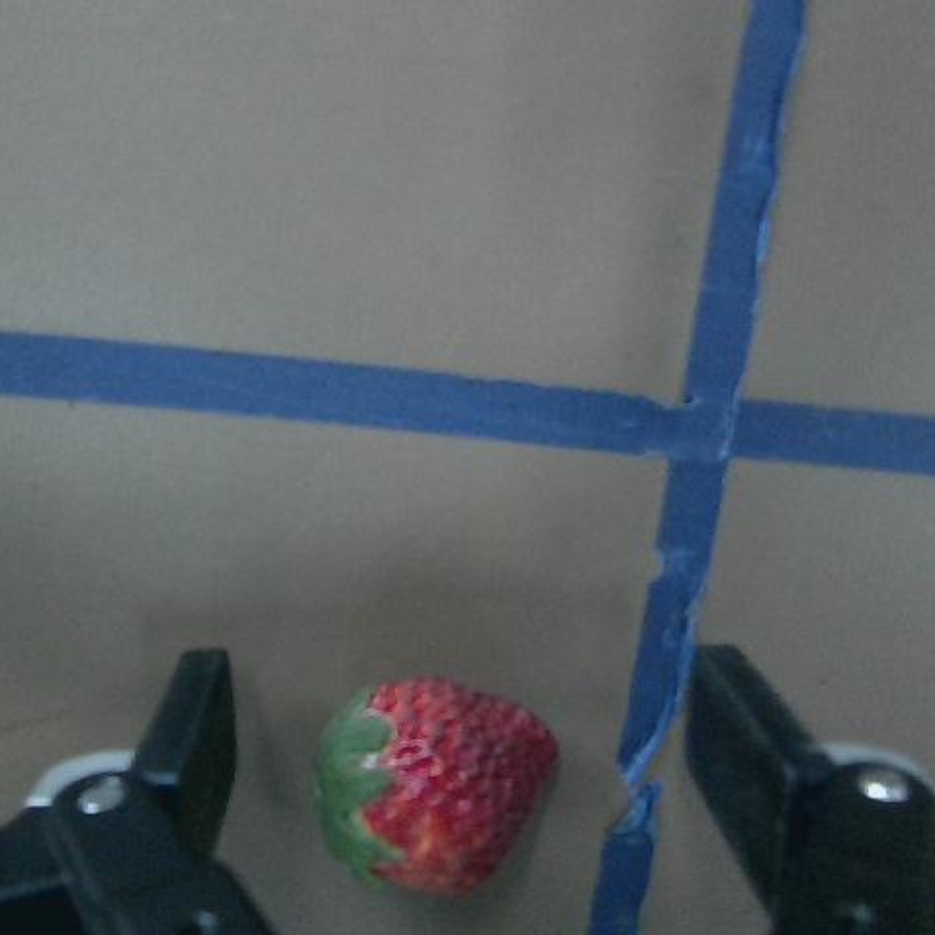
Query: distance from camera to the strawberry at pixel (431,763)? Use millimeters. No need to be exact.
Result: 137 mm.
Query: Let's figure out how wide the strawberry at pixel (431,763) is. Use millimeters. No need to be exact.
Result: 35 mm.
